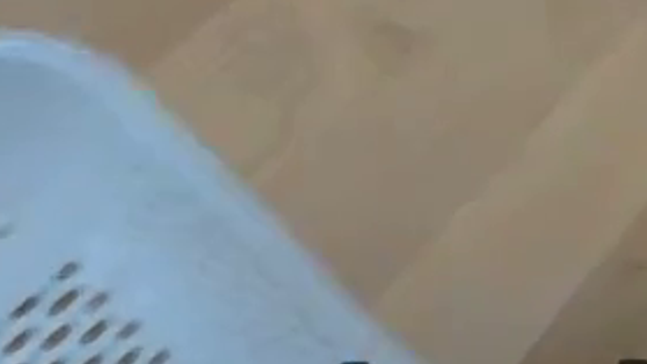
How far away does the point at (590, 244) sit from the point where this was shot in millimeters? It's about 237 millimeters away.
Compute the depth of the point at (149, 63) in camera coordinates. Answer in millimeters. 223 millimeters.
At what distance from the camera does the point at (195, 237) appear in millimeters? Close to 210 millimeters.
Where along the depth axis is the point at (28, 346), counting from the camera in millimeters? 194 millimeters, roughly.
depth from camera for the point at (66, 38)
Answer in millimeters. It's roughly 221 millimeters from the lens.
